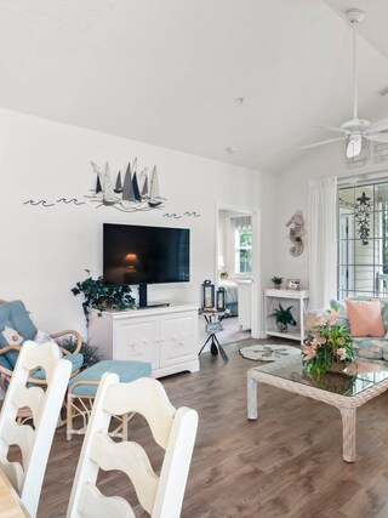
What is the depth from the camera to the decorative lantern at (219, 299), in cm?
572.7
